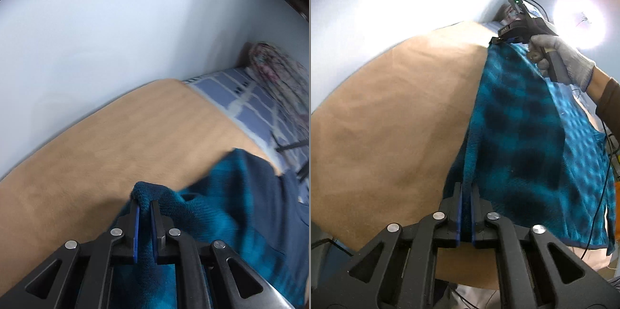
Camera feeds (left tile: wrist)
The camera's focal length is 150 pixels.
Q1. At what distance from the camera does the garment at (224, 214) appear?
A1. The garment at (224, 214) appears at a camera distance of 14 cm.

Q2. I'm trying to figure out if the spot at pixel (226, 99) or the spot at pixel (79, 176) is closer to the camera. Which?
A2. Of the spot at pixel (226, 99) and the spot at pixel (79, 176), the camera is closer to the spot at pixel (79, 176).

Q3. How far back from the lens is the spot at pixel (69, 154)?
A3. The photo places the spot at pixel (69, 154) at a depth of 19 cm.

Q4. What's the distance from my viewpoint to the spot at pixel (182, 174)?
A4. The range from the camera to the spot at pixel (182, 174) is 21 cm.

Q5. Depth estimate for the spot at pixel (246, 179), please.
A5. From the look of it, the spot at pixel (246, 179) is 18 cm from the camera.

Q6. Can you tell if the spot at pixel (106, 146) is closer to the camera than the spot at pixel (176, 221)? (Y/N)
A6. N

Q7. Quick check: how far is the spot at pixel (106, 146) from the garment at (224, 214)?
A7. Straight-line distance, the spot at pixel (106, 146) to the garment at (224, 214): 18 cm.

